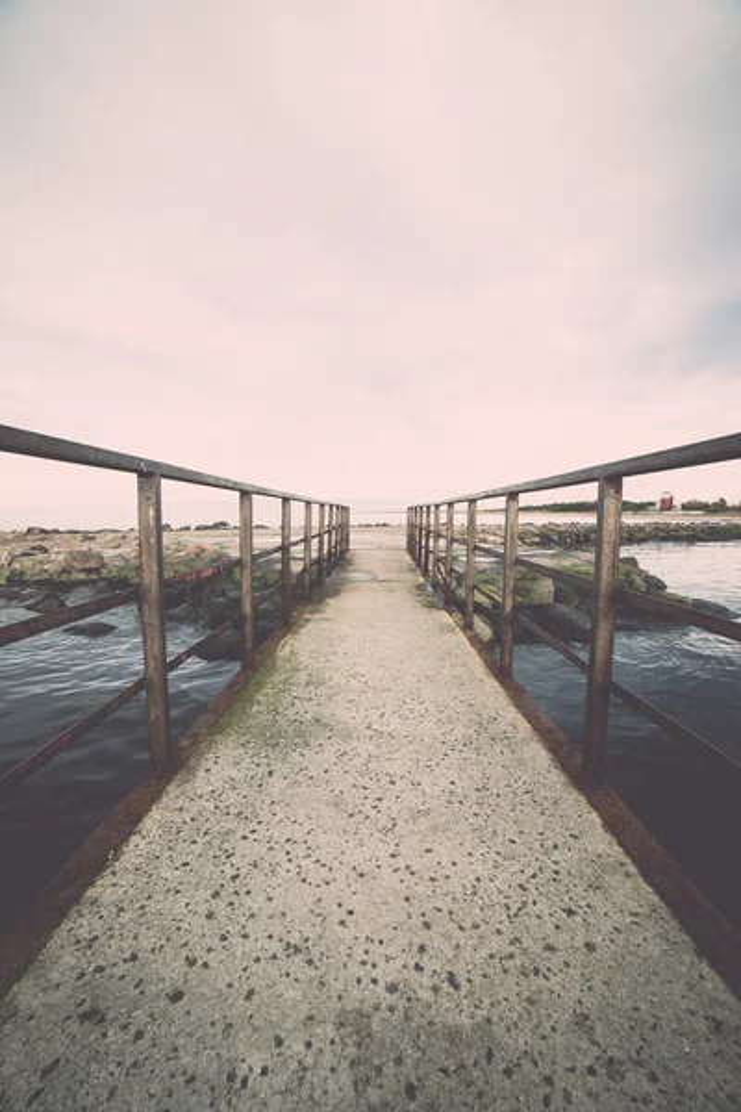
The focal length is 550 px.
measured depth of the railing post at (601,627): 1.8 metres.
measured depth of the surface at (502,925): 1.4 metres.
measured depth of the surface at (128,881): 1.5 metres.
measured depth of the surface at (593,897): 1.5 metres.
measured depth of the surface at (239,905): 1.4 metres.
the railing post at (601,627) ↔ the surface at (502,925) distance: 0.9 metres.
